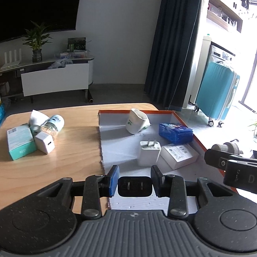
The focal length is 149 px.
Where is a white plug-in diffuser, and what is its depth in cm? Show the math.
Pixel: (136, 123)
Opposite edges: (134, 134), (142, 111)
Apparent size = sqrt((142 - 134)^2 + (134 - 111)^2) = 24 px
True size: about 6.1 cm
Distance = focal length * true size / apparent size = 149 * 6.1 / 24 = 37.9 cm
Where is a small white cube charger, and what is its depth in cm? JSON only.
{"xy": [45, 144], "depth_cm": 25.8}
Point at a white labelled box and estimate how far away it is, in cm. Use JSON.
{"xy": [179, 155], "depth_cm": 29.3}
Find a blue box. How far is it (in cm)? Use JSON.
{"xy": [175, 132], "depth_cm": 31.5}
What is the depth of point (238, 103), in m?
2.042
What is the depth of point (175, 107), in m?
1.317
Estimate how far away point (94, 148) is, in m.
0.317
